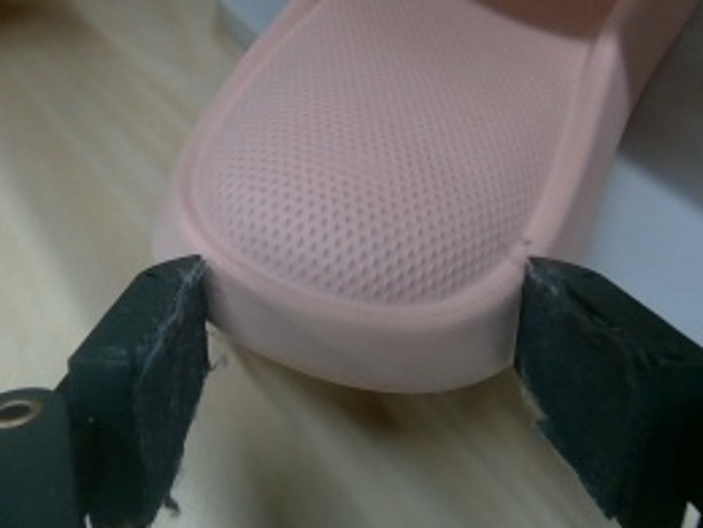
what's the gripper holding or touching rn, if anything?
Its two dark fingers are against either side of the rounded end of a pink slipper.
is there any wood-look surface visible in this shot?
Yes, there's a light surface with a wood-grain look under the gripper.
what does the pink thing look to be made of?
Soft foam or rubber
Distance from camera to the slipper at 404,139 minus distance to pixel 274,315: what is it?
The offset in depth of the slipper at 404,139 relative to pixel 274,315 is 2.7 centimeters.
